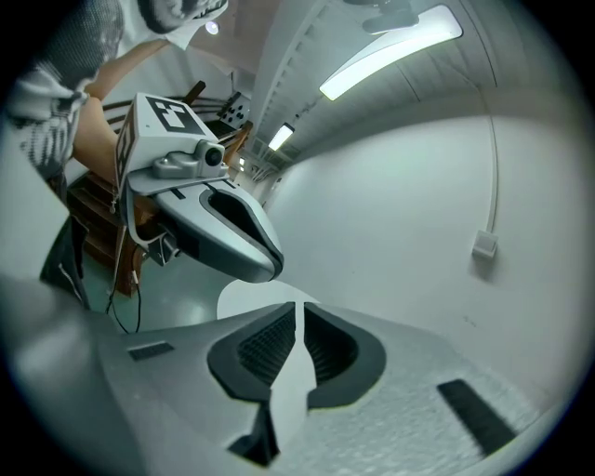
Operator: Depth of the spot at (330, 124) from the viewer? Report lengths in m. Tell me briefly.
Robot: 1.74 m.
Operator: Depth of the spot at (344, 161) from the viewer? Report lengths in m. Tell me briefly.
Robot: 1.36 m.
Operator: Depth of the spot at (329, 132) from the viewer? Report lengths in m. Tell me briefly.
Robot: 1.94 m.
